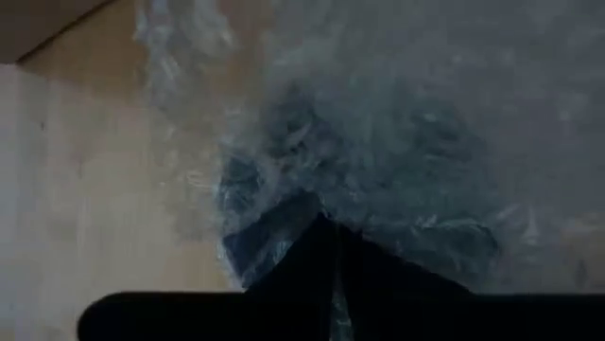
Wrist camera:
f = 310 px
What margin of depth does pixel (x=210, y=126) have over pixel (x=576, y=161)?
around 72 mm
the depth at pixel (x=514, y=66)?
around 167 mm
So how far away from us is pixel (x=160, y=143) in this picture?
around 243 mm
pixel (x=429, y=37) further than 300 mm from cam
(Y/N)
N
